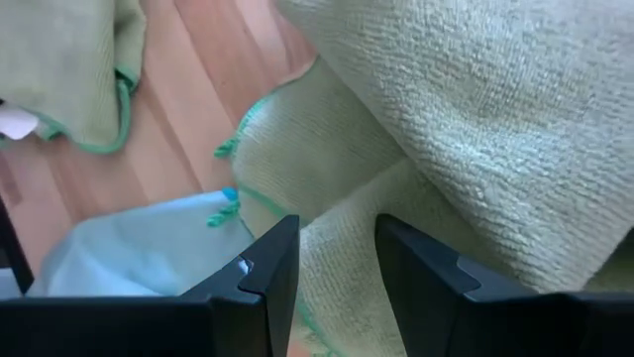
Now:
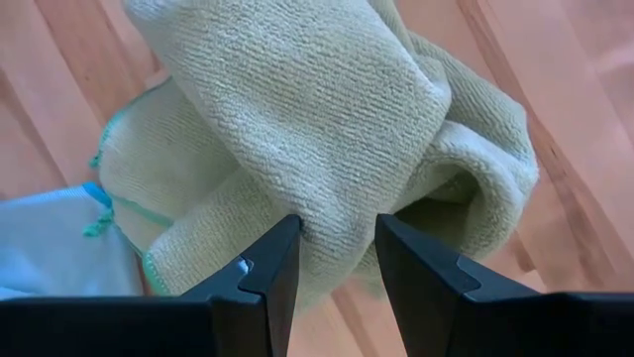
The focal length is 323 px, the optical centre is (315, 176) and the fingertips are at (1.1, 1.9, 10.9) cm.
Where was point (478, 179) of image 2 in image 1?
out of view
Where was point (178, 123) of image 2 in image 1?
[327, 115]
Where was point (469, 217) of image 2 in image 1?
out of view
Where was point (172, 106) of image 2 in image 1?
[322, 97]
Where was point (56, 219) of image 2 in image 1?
[192, 221]
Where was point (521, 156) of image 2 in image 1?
out of view
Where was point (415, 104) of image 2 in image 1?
out of view
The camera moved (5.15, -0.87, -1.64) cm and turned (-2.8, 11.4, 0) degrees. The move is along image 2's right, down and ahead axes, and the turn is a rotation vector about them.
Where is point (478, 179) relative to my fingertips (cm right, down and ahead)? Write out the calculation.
Same point in image 1: out of view, so can't triangulate
Depth by eye ≈ 12.5 cm
Right of the camera = (x − centre x) × depth / focal length = (478 − 315) × 12.5 / 323 = 6.3 cm
Down from the camera = (y − centre y) × depth / focal length = (179 − 176) × 12.5 / 323 = 0.1 cm
From the fingertips = (right, down, depth) − fingertips = (6.3, 0.1, 12.5) − (1.1, 1.9, 10.9) = (5.2, -1.8, 1.6) cm
Between the fingers? no
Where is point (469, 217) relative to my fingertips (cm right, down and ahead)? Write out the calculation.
Same point in image 1: out of view, so can't triangulate
Depth by eye ≈ 13.6 cm
Right of the camera = (x − centre x) × depth / focal length = (469 − 315) × 13.6 / 323 = 6.5 cm
Down from the camera = (y − centre y) × depth / focal length = (217 − 176) × 13.6 / 323 = 1.7 cm
From the fingertips = (right, down, depth) − fingertips = (6.5, 1.7, 13.6) − (1.1, 1.9, 10.9) = (5.4, -0.2, 2.7) cm
Between the fingers? no
